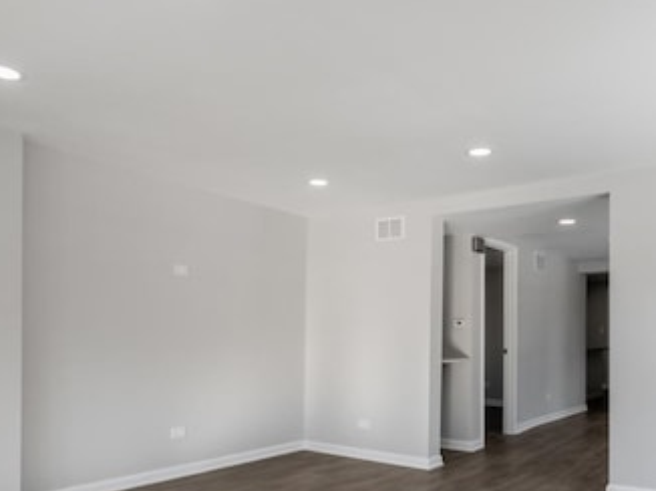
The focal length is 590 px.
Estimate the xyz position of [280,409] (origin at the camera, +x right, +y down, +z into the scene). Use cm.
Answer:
(-47, 173, 612)

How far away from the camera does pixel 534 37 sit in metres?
2.67

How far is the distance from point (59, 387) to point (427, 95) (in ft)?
10.9

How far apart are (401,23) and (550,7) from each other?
0.61 metres

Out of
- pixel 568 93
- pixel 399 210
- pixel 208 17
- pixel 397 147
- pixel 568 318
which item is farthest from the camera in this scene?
pixel 568 318

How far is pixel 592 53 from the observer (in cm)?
278

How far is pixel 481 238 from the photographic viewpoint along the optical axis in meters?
6.72

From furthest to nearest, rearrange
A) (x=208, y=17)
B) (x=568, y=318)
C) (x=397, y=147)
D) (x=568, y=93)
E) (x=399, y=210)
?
(x=568, y=318) > (x=399, y=210) > (x=397, y=147) > (x=568, y=93) > (x=208, y=17)

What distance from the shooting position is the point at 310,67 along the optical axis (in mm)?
3087

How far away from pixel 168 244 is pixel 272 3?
3.14 metres

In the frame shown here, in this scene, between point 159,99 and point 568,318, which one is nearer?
point 159,99

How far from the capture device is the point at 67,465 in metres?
4.45

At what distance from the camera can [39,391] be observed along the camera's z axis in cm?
439

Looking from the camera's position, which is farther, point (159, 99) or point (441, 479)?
point (441, 479)

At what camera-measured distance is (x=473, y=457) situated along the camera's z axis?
226 inches

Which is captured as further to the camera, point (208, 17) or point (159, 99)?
point (159, 99)

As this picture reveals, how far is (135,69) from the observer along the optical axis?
10.6 ft

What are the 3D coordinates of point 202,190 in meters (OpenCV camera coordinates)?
(-1.09, -0.46, 5.63)

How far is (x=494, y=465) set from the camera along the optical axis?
5.32 m

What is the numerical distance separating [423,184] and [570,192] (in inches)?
47.9

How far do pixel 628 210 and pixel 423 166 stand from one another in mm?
1625

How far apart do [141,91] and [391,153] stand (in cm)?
170

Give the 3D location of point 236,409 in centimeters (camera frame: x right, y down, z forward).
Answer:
(-86, 159, 567)
